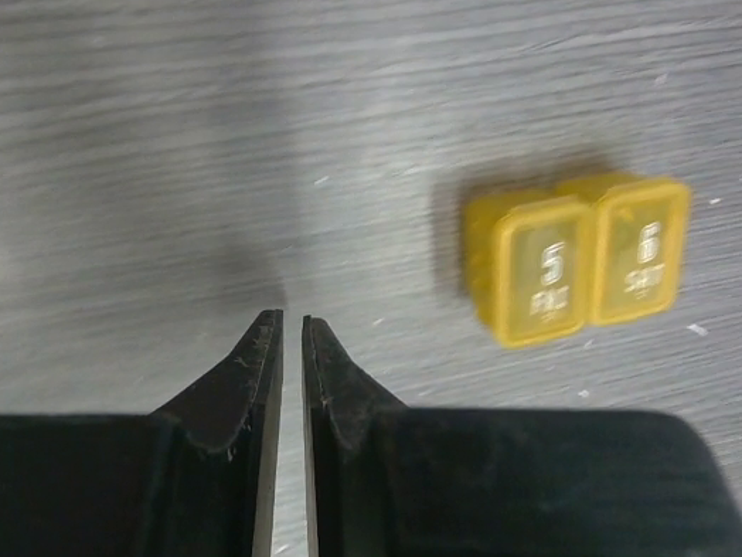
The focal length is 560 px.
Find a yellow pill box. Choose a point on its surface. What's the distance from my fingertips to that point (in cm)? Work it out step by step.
Where the fingertips would meet: pixel (289, 325), depth ≈ 14.9 cm
Yellow pill box: pixel (526, 237), depth ≈ 14.5 cm
Forward = object depth - fingertip depth = 14.5 - 14.9 = -0.4 cm
Right of the fingertips ≈ 6.2 cm
Down from the fingertips ≈ -2.3 cm
Total distance = √(forward² + right² + down²) = √((-0.4)² + 6.2² + (-2.3)²) = 6.6 cm
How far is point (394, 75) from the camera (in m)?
0.146
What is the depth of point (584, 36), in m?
0.153
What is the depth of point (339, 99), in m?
0.145
